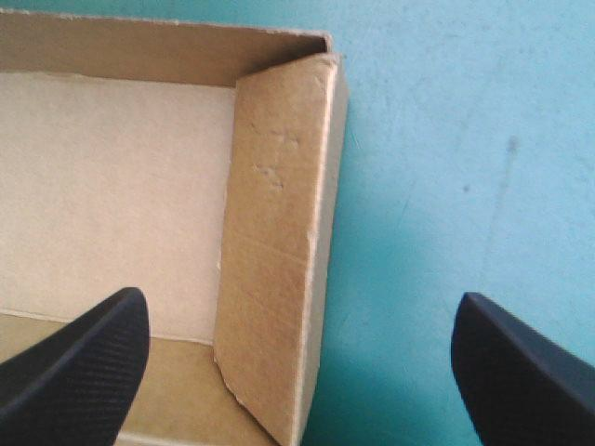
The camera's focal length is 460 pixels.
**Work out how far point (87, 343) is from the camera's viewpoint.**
Maybe 3.6 inches.

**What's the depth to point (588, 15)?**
It's roughly 10.8 inches from the lens.

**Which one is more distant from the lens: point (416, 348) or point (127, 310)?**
Point (416, 348), by depth.

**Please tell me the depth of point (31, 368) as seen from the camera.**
I'd say 3.1 inches.

